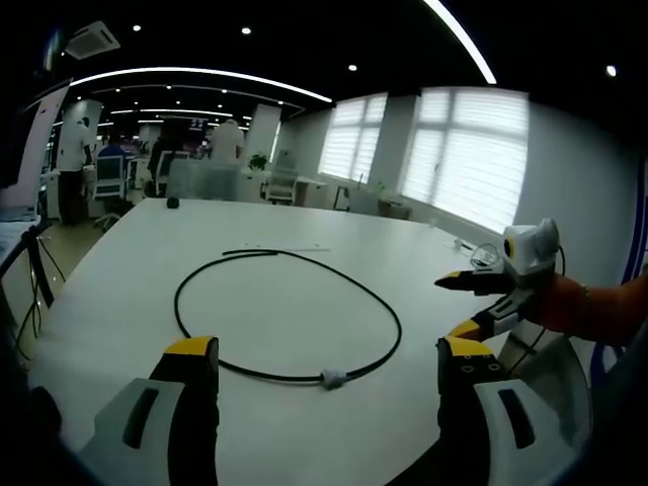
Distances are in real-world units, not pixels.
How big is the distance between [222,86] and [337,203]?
4.604 m

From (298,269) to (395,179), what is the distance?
3.091m

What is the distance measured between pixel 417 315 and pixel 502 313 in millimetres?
269

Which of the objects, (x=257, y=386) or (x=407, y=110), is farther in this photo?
(x=407, y=110)

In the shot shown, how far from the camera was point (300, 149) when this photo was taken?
6204 millimetres

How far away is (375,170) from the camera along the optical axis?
357.9cm

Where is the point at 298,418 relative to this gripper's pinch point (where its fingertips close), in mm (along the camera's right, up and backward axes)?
(-37, -134, -64)

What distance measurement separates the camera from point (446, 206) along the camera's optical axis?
246.0cm

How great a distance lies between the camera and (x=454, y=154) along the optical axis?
230.3 centimetres

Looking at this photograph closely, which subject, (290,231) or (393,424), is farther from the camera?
(290,231)

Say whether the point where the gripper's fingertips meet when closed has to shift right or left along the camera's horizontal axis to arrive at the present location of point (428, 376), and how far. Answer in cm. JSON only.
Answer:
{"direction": "right", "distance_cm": 15.6}

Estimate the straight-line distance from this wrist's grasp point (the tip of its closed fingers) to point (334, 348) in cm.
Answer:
21.3

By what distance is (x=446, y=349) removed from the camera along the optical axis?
0.088m

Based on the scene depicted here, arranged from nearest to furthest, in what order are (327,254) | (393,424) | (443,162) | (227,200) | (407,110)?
(393,424), (327,254), (227,200), (443,162), (407,110)

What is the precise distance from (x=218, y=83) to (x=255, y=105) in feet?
5.842

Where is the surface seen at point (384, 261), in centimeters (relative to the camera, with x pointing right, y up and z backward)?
(19.3, -5.7, -72.0)

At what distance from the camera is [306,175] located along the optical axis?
19.100ft

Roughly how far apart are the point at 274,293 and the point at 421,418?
0.340 meters

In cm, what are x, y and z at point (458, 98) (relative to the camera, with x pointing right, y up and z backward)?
(183.1, 206.3, -207.8)

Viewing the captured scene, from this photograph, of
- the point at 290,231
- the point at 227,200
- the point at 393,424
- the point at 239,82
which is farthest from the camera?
the point at 239,82

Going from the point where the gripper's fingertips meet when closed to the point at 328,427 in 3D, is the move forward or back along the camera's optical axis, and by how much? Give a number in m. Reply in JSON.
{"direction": "forward", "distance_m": 0.059}

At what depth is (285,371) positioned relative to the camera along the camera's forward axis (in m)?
0.243

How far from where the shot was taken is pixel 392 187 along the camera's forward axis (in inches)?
127.18

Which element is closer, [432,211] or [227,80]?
[432,211]

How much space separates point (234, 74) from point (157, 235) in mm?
4849

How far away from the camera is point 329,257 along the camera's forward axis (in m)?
0.647

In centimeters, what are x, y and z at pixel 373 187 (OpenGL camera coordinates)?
(78.5, 100.2, -360.3)
